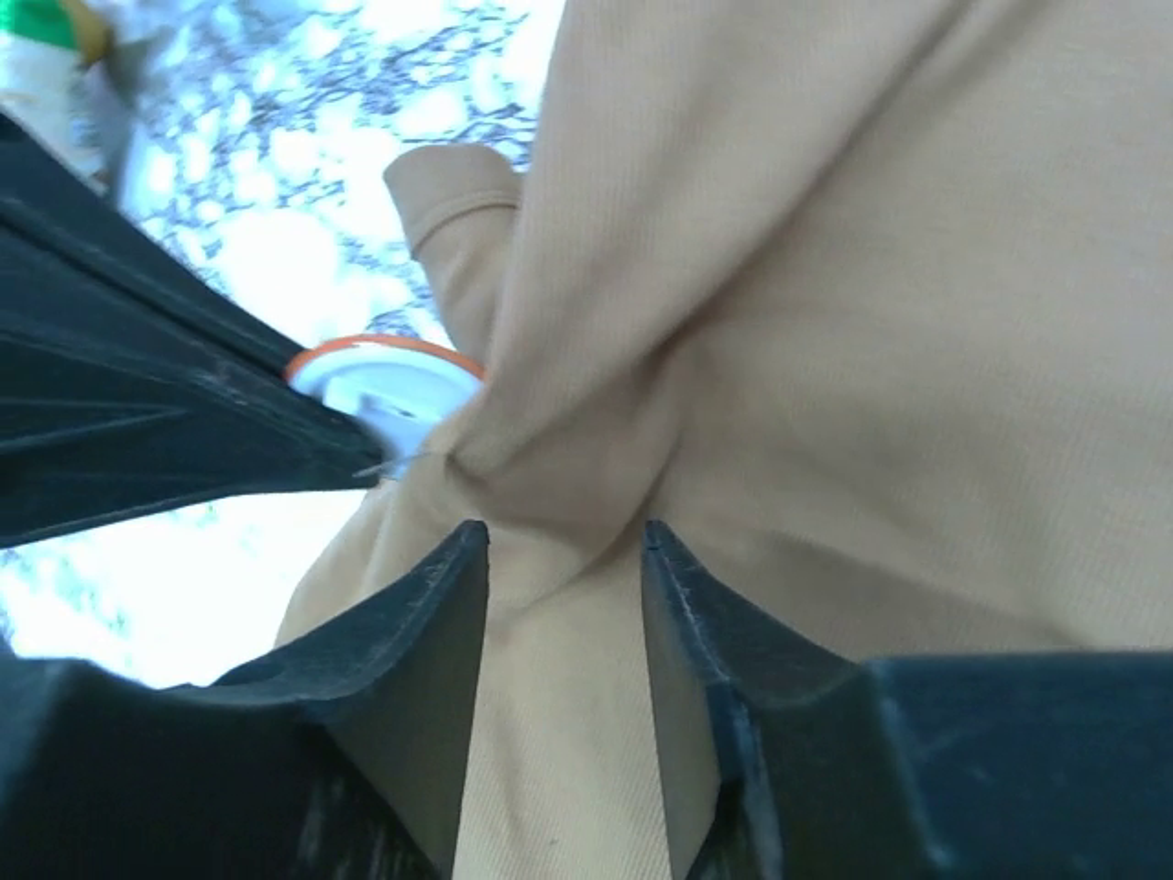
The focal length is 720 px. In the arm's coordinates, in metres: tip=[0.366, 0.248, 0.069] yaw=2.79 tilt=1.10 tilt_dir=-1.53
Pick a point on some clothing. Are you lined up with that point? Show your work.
Clothing: pixel (825, 283)
Going straight down, the gripper lands at: (678, 533)
Gap right in the picture: about 0.043 m
Gap up in the picture: about 0.056 m
Picture right, in the arm's axes = (cos(yaw), sin(yaw)) = (cos(2.79), sin(2.79)) = (-0.939, 0.344)
Picture up, in the arm's axes = (-sin(yaw), cos(yaw)) = (-0.344, -0.939)
Move = gap right * picture right + gap up * picture up = 0.043 * (-0.939, 0.344) + 0.056 * (-0.344, -0.939) = (-0.060, -0.038) m
Target = tip + move = (0.366, 0.248) + (-0.060, -0.038) = (0.306, 0.210) m
Length of the move = sqrt((-0.060)^2 + (-0.038)^2) = 0.071 m
Lined up (within 0.02 m)? 0.071 >= 0.02, so no
